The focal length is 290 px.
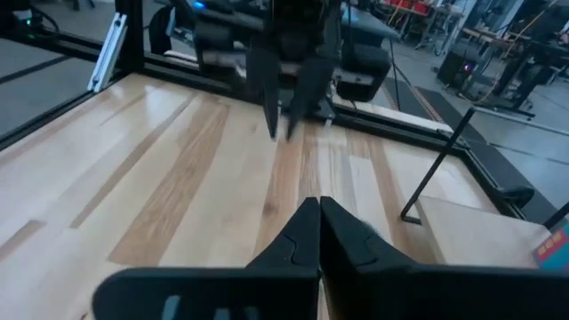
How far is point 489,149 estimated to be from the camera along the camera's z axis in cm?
287.0

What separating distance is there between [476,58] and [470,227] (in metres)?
4.757

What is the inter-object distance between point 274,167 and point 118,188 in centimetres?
21.1

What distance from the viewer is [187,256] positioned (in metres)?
0.291

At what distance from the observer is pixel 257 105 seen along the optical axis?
1.995 ft

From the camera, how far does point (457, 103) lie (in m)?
3.897

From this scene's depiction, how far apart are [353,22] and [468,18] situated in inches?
172.30

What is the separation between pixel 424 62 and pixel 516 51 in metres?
1.247

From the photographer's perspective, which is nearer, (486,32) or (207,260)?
(207,260)

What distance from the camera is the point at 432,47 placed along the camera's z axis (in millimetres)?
4623

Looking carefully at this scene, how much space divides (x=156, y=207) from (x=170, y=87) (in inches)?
13.09

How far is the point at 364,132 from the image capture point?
0.621m

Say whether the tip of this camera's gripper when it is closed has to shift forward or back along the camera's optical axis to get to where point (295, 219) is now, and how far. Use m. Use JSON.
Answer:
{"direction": "back", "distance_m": 0.026}

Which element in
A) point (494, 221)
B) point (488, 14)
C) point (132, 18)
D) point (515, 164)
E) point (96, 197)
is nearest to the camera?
point (96, 197)

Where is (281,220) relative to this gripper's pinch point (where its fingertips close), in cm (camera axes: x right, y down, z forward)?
(-1.9, 5.4, 25.3)

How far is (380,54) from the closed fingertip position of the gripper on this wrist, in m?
0.222

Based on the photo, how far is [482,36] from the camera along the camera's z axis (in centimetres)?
409.1

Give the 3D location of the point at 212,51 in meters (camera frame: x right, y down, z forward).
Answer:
(-0.074, -0.109, 0.281)

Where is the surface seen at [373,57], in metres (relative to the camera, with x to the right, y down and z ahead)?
(0.083, -0.101, 0.276)

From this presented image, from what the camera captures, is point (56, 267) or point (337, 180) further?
point (337, 180)

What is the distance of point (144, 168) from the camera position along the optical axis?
0.378 m

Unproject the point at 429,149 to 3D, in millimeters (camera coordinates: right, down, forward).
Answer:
(312, -27, 629)

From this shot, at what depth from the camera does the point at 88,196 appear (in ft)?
1.056

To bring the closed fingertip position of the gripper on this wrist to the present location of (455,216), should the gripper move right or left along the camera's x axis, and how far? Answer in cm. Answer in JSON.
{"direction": "right", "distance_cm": 21.1}

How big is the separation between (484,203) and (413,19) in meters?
5.134

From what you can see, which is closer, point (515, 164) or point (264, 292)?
point (264, 292)

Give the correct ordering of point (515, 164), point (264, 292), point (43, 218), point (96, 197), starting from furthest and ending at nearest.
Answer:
point (515, 164) > point (96, 197) > point (43, 218) > point (264, 292)
